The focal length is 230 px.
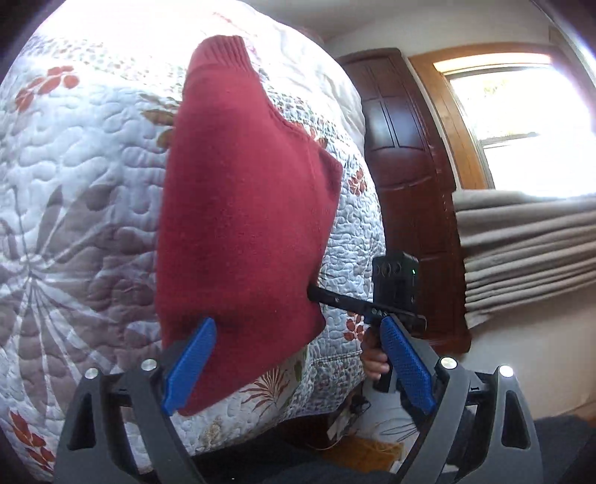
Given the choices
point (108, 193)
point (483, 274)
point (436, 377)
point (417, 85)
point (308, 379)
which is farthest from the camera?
point (417, 85)

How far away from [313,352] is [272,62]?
89.7 centimetres

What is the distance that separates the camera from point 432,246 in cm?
89.6

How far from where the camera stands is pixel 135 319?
127 mm

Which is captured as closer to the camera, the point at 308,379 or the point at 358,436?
the point at 308,379

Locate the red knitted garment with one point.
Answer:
[242,223]

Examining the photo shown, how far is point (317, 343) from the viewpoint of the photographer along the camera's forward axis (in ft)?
1.50

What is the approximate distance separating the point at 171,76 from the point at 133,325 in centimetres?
38.9

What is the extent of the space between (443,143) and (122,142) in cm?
122.4

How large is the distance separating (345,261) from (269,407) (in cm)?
34.2

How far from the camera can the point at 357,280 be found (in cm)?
51.0

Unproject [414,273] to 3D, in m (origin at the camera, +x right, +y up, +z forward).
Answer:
(0.152, -0.027, 0.271)

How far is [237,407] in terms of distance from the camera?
0.19 meters

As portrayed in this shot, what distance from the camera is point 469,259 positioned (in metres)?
0.79

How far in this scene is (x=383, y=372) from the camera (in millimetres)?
266

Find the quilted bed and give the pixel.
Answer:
[75,186]

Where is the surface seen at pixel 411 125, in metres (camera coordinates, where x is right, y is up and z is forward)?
(0.582, 0.648, 0.931)

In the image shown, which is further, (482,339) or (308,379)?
(482,339)

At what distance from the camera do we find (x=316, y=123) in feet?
1.38
